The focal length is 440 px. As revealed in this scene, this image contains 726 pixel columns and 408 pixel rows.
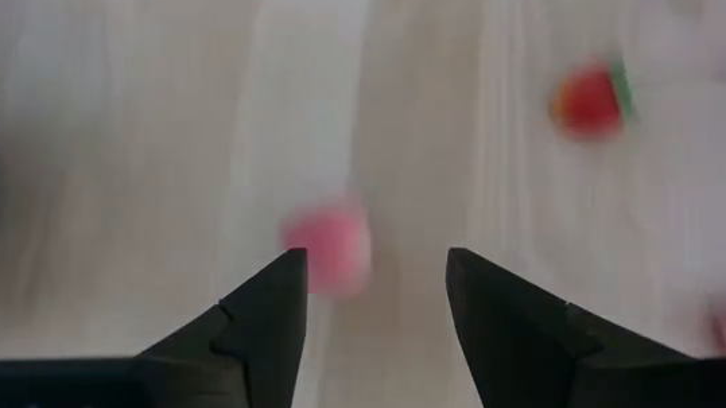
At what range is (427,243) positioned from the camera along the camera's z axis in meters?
0.171

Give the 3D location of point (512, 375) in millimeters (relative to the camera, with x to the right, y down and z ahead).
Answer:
(25, 29, 76)

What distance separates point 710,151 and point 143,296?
0.233 meters

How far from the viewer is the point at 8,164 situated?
0.534 ft

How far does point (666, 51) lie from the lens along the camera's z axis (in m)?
0.187

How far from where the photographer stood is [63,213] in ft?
0.533

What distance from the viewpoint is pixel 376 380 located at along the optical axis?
164mm

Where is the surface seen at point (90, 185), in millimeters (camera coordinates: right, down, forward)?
(-106, -7, 164)

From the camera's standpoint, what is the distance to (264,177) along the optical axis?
16.9 centimetres

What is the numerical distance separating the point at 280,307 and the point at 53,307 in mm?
133

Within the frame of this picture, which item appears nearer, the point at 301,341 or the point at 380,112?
the point at 301,341

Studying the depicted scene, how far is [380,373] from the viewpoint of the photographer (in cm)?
16.4

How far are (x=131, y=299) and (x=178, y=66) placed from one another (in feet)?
0.307

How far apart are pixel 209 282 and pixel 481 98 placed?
130mm

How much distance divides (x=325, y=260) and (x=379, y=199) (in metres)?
0.034

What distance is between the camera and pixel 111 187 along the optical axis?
16.5 cm

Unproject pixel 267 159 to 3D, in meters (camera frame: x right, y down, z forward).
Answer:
(-0.038, -0.018, 0.170)

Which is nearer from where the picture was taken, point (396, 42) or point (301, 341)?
point (301, 341)

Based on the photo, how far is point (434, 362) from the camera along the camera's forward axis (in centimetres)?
16.6

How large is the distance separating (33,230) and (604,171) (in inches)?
8.90
